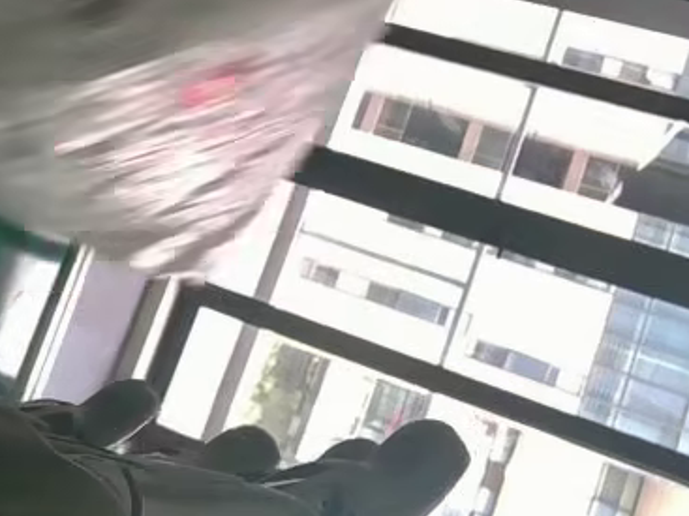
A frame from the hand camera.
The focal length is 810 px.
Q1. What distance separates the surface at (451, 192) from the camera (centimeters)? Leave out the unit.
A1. 208.7

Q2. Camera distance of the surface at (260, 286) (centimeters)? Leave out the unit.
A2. 211.4

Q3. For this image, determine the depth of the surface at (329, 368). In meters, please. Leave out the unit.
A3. 2.046

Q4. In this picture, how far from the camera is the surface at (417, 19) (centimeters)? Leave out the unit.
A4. 219.8

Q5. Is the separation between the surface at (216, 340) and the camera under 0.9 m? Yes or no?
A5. No

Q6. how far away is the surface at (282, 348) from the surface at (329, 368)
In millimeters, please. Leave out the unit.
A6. 132

